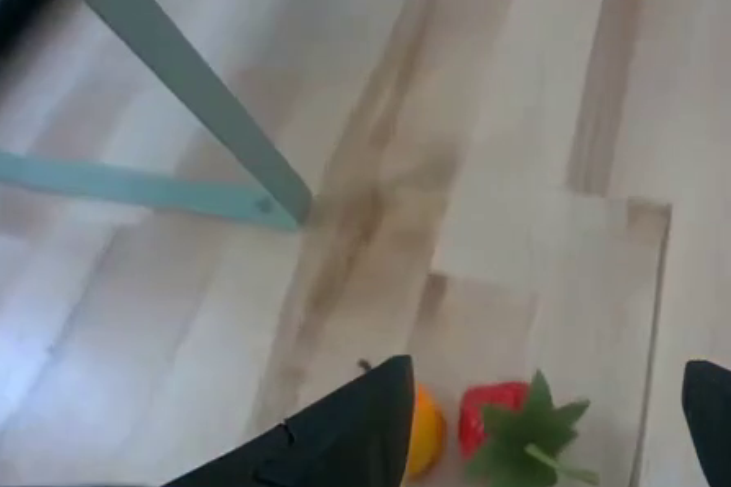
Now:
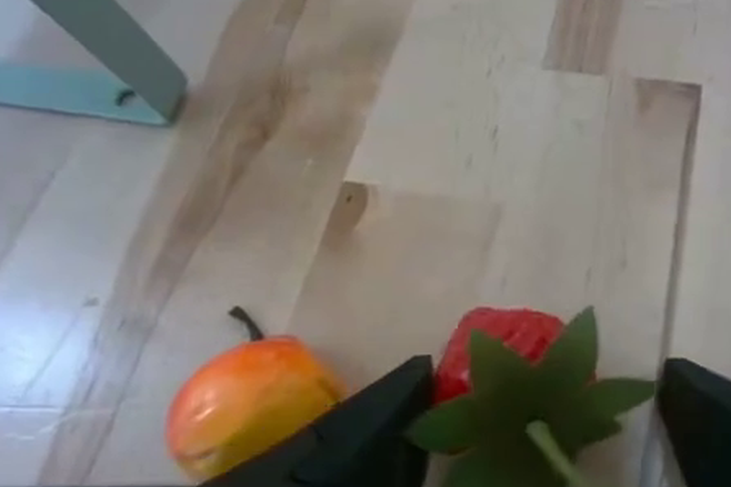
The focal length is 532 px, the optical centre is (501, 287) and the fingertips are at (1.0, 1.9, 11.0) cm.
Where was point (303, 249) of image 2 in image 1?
[404, 320]
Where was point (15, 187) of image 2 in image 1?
[192, 272]
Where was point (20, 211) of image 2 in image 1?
[198, 290]
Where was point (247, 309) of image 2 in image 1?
[369, 361]
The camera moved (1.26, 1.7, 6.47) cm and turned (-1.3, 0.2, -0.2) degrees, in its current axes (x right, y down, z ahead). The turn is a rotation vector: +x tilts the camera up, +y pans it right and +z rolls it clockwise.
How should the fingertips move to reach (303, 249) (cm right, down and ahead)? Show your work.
Same point in image 1: (404, 320)
Lens distortion: small
Without the rotation = (404, 320) rotated by (1.3, -0.2, 0.2) degrees = (402, 308)
Shift in x = 402 - 303 = 99 px
Pixels from centre = 402 - 501 = -99 px
Depth = (focal length * move right - pixels from centre * move ahead) / shift = (532 * 1.26 - (-99) * 6.47) / 99 = (670.32 - (-640.53)) / 99 = 1310.85 / 99 = 13.2 cm
Right of the camera = (x - centre x) * depth / focal length = (303 - 501) * 13.2 / 532 = -4.9 cm
Down from the camera = (y - centre y) * depth / focal length = (249 - 287) * 13.2 / 532 = -0.9 cm
Offset = (right, down, depth) - fingertips = (-4.9, -0.9, 13.2) - (1.0, 1.9, 11.0) = (-5.9, -2.8, 2.2) cm
Would closing now pinch that exact spot? no
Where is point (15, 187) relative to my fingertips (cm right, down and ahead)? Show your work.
Same point in image 1: (192, 272)
Lens distortion: small
Without the rotation = (192, 272) rotated by (1.3, -0.2, 0.2) degrees = (189, 259)
Shift in x = 189 - 15 = 174 px
Pixels from centre = 189 - 501 = -312 px
Depth = (focal length * move right - pixels from centre * move ahead) / shift = (532 * 1.26 - (-312) * 6.47) / 174 = (670.32 - (-2018.64)) / 174 = 2688.96 / 174 = 15.5 cm
Right of the camera ~ -14.4 cm
Down from the camera ~ -3.0 cm
Offset = (right, down, depth) - fingertips = (-14.4, -3.0, 15.5) - (1.0, 1.9, 11.0) = (-15.4, -4.9, 4.5) cm
Would closing now pinch that exact spot? no
